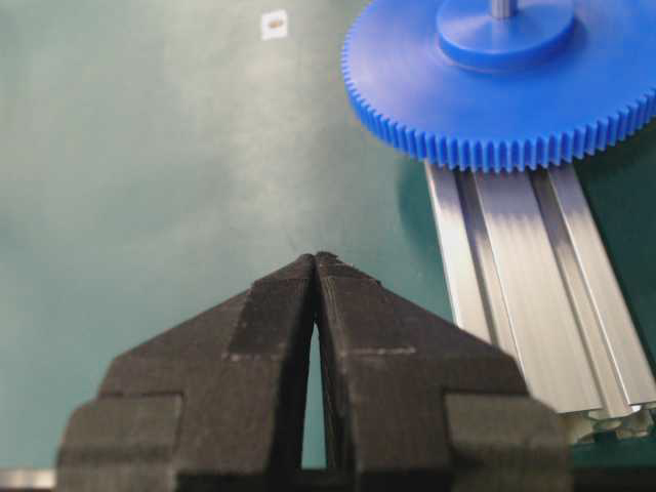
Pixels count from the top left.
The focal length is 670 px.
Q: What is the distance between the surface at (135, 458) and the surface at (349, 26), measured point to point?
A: ~16.1 inches
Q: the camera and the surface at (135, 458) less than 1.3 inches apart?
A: Nope.
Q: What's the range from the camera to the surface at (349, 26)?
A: The surface at (349, 26) sits about 17.1 inches away.
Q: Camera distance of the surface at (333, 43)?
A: Roughly 16.8 inches from the viewpoint.
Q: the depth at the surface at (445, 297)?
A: 11.3 inches.
